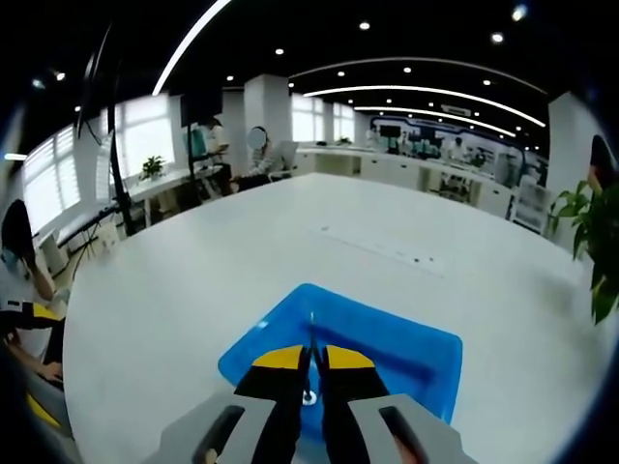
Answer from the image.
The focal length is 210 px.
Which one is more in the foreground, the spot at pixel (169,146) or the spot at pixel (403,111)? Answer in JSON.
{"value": "spot at pixel (169,146)"}
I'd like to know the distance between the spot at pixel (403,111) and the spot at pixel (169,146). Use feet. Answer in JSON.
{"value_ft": 19.6}
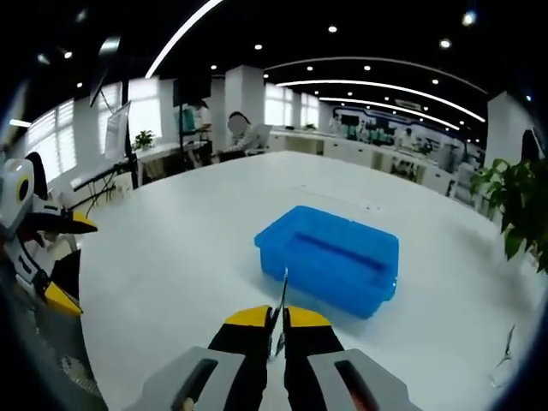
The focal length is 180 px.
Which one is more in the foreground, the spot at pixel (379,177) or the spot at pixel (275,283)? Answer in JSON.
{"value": "spot at pixel (275,283)"}
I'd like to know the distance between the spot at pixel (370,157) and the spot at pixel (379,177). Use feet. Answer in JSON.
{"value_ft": 5.9}
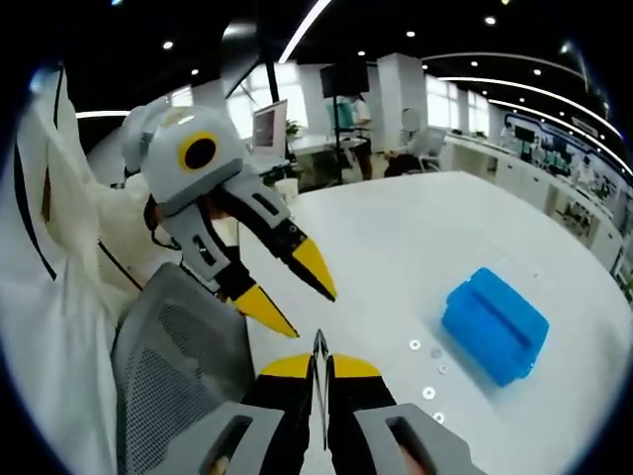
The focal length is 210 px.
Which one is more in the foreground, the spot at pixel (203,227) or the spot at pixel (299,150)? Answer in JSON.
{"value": "spot at pixel (203,227)"}
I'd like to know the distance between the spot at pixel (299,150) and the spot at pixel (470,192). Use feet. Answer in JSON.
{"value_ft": 5.6}
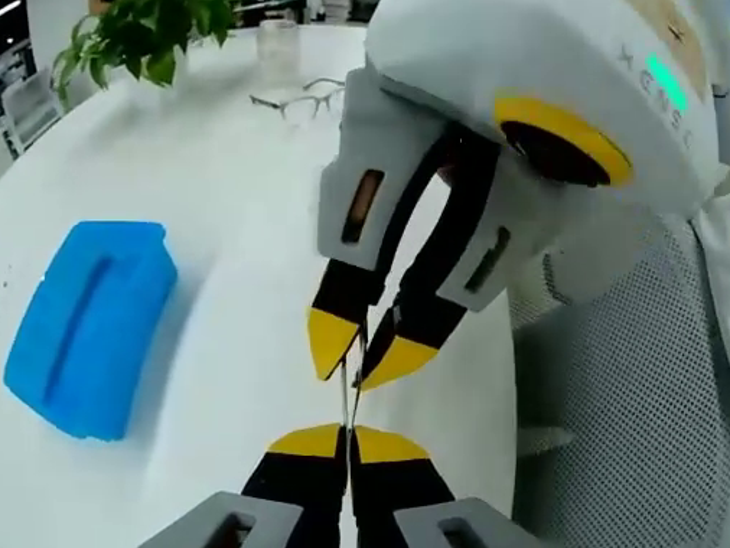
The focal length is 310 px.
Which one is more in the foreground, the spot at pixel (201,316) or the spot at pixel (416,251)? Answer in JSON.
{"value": "spot at pixel (201,316)"}
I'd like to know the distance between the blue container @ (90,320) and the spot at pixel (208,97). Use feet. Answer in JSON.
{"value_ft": 1.6}
